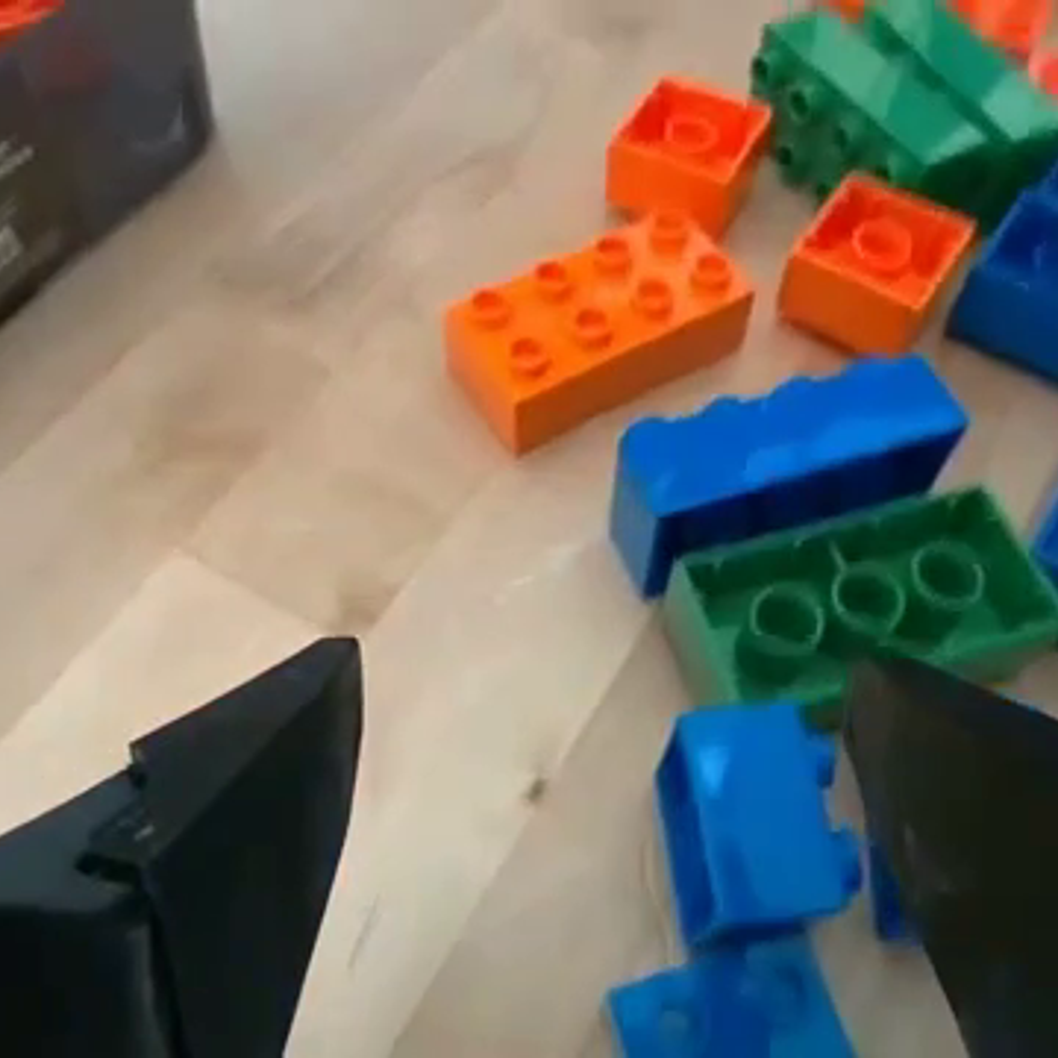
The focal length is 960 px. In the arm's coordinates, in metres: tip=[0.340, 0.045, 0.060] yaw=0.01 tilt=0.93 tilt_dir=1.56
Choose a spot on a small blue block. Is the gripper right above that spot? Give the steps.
Small blue block: at (762, 865)
Where the gripper would land: (569, 865)
Gap right in the image ≈ 0.027 m
Gap up in the image ≈ -0.007 m
Image right, in the arm's axes = (cos(yaw), sin(yaw)) = (cos(0.01), sin(0.01)) = (1.000, 0.010)
Image up, in the arm's axes = (-sin(yaw), cos(yaw)) = (-0.010, 1.000)
Move = gap right × image right + gap up × image up = 0.027 × (1.000, 0.010) + (-0.007) × (-0.010, 1.000) = (0.027, -0.007) m
Goal = tip + move = (0.340, 0.045) + (0.027, -0.007) = (0.367, 0.038) m
Distance to move = √(0.027² + (-0.007)²) = 0.028 m
Lined up (within 0.02 m)? 0.028 ≥ 0.02, so no
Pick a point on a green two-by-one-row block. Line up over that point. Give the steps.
Green two-by-one-row block: at (906, 577)
Where the gripper would land: (569, 865)
Gap right in the image ≈ 0.063 m
Gap up in the image ≈ 0.047 m
Image right, in the arm's axes = (cos(yaw), sin(yaw)) = (cos(0.01), sin(0.01)) = (1.000, 0.010)
Image up, in the arm's axes = (-sin(yaw), cos(yaw)) = (-0.010, 1.000)
Move = gap right × image right + gap up × image up = 0.063 × (1.000, 0.010) + 0.047 × (-0.010, 1.000) = (0.063, 0.048) m
Goal = tip + move = (0.340, 0.045) + (0.063, 0.048) = (0.403, 0.093) m
Distance to move = √(0.063² + 0.048²) = 0.079 m
Lined up before the move (within 0.02 m)? 0.079 ≥ 0.02, so no
